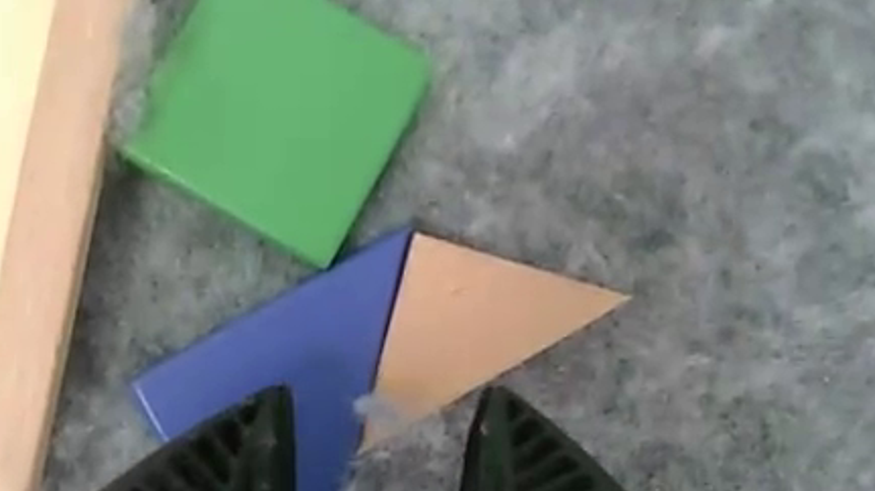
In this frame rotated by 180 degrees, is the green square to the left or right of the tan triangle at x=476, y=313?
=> right
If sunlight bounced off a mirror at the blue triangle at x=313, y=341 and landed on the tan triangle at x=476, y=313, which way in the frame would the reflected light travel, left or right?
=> right
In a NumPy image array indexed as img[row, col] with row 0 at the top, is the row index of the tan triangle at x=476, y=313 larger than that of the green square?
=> yes
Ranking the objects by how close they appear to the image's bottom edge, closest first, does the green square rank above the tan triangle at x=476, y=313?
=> no
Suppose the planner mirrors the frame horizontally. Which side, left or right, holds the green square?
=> right
